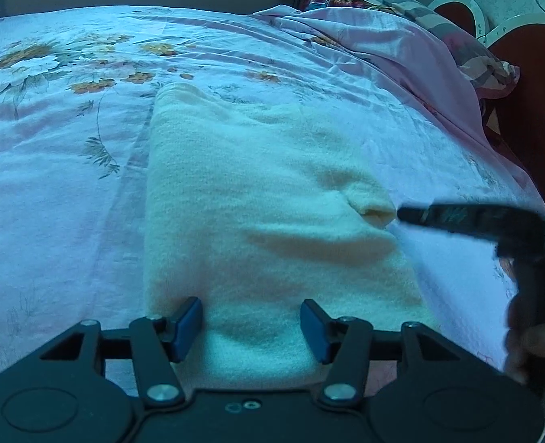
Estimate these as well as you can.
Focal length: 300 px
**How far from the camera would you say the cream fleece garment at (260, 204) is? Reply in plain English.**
The camera is separated from the cream fleece garment at (260, 204) by 19.4 centimetres.

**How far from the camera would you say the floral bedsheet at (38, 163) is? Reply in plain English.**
The camera is separated from the floral bedsheet at (38, 163) by 19.1 centimetres.

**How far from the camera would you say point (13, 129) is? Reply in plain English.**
The camera is separated from point (13, 129) by 20.6 centimetres.

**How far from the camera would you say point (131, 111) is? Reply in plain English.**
The camera is separated from point (131, 111) by 27.8 centimetres.

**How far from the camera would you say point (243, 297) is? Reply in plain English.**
The camera is separated from point (243, 297) by 15.3 centimetres.

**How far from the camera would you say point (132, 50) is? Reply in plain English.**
The camera is separated from point (132, 50) by 41.7 centimetres.

